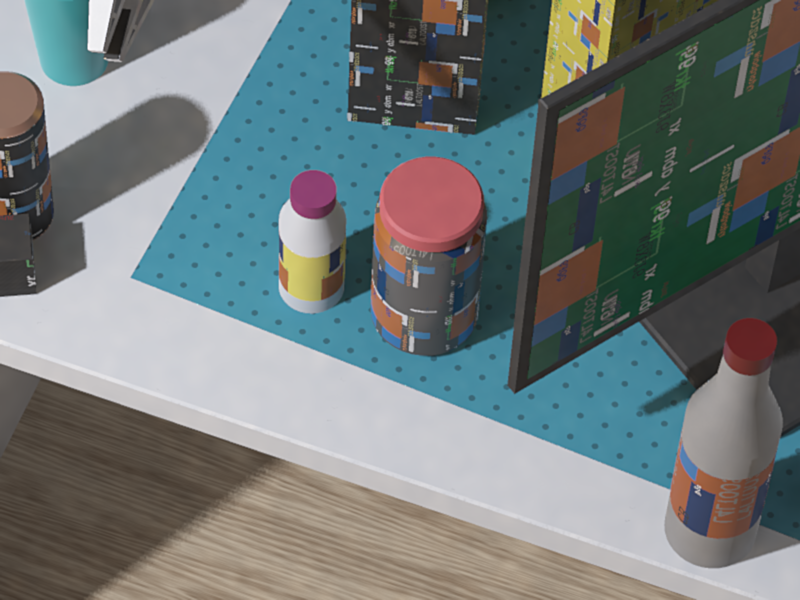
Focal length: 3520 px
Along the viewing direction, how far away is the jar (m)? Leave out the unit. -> 2.2
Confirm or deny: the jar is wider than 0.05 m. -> yes
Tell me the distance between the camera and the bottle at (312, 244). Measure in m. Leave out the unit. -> 2.3
